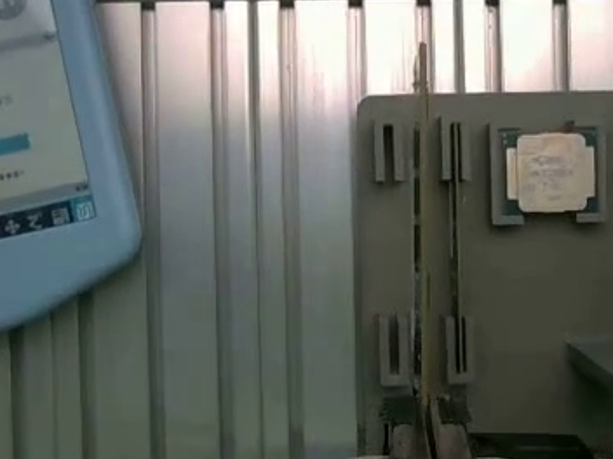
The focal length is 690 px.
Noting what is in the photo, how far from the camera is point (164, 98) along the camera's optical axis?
401 millimetres

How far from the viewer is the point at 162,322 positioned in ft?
1.34

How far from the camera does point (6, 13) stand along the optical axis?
37.6cm

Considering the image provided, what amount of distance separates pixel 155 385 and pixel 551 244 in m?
0.24

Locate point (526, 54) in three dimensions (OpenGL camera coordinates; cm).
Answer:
(12.8, 10.2, -38.3)

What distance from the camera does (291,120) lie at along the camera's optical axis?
0.40m

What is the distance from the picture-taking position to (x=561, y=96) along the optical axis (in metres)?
0.38

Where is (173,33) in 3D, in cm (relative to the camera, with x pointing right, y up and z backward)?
(-7.6, 11.3, -39.9)

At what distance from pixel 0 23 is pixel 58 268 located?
13.4 cm

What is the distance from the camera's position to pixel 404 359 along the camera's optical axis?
0.37 meters

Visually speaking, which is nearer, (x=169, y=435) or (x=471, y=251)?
(x=471, y=251)

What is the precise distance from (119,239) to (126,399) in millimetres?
102

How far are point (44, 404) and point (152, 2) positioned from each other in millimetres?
240

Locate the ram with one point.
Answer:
(424,233)

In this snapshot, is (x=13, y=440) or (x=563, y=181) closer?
(x=563, y=181)

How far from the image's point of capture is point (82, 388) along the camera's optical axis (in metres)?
0.41

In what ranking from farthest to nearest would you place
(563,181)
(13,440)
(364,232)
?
(13,440) → (364,232) → (563,181)

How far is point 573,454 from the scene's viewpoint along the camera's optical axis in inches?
12.98

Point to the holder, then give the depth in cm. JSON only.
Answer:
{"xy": [525, 324], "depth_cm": 38.2}
